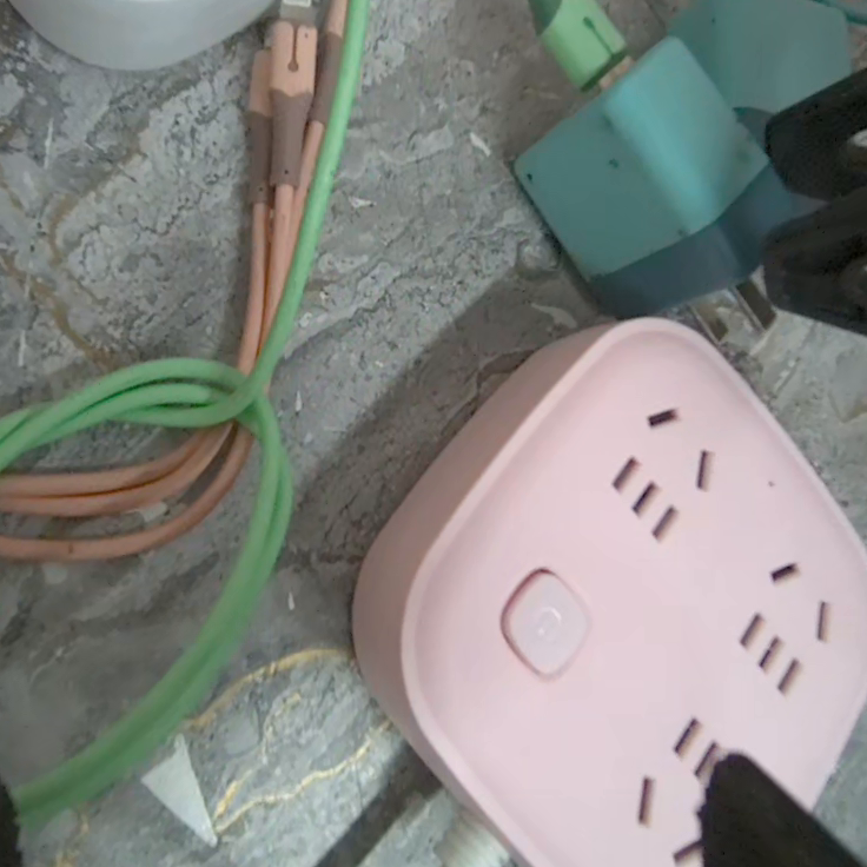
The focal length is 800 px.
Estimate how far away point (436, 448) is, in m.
0.177
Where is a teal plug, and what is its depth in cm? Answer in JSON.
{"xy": [659, 176], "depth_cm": 15.9}
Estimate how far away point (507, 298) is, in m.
0.187
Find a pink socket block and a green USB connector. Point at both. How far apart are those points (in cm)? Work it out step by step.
Pink socket block: pixel (594, 629), depth ≈ 15.0 cm
Green USB connector: pixel (576, 34), depth ≈ 16.2 cm
Difference in the image plane ≈ 10.9 cm
Depth difference = 16.2 - 15.0 = 1.2 cm
Total distance = √(difference in the image plane² + depth difference²) = √(10.9² + 1.2²) = 11.0 cm
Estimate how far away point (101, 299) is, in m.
0.156
